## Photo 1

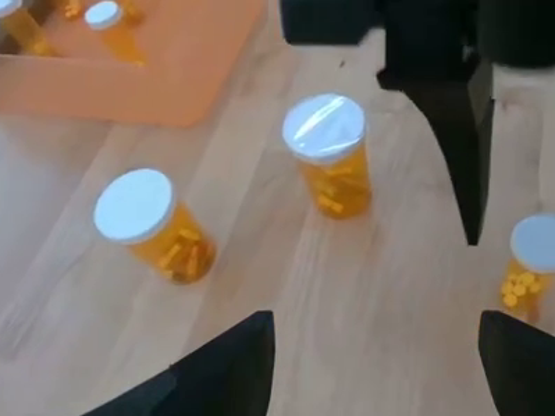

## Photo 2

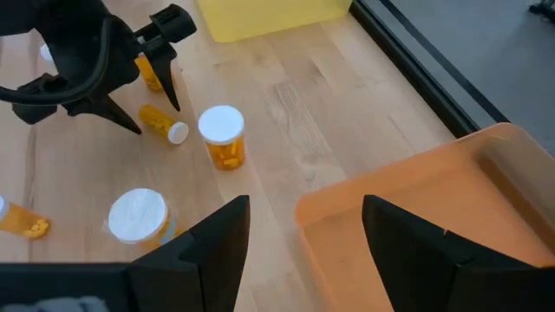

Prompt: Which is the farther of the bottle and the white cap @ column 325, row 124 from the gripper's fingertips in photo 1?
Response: The bottle

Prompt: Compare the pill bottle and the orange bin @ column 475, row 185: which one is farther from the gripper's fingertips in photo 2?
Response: The orange bin

